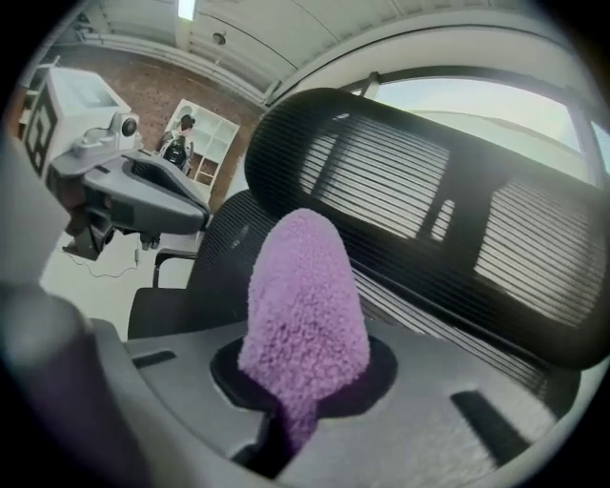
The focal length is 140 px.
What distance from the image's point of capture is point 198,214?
0.103 metres

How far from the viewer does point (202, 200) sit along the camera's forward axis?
0.112m

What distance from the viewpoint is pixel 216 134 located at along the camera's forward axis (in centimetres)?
179.2

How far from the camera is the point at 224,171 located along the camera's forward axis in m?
2.250

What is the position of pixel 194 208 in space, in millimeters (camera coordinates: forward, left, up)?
(101, 93, 26)

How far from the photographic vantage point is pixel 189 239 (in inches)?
73.39

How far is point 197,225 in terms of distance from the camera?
105 millimetres

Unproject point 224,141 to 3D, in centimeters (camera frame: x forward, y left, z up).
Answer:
(191.6, 135.2, 162.3)

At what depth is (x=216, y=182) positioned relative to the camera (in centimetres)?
222.8

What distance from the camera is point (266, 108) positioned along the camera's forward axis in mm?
2169

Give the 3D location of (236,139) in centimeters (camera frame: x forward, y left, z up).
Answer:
(216.9, 127.0, 183.2)

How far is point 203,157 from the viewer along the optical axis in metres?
1.845
